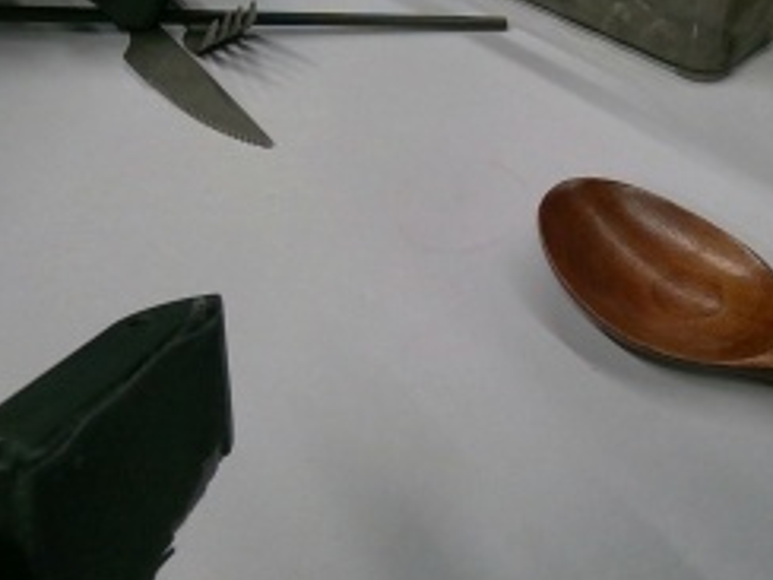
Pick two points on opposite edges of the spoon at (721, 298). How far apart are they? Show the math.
True size ≈ 2.9 cm
Edge pixels: (689, 363), (746, 249)
Size in pixels = √((746 - 689)² + (363 - 249)²) = 127 px
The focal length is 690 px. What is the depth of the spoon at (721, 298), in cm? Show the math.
Distance from the camera = focal length · true size / size in pixels = 690 · 2.9 / 127 = 15.8 cm
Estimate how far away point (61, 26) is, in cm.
30.6
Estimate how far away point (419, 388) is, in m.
0.160
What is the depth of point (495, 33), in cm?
26.2
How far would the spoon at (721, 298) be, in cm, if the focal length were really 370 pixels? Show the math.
Distance from the camera = focal length · true size / size in pixels = 370 · 2.9 / 127 = 8.4 cm
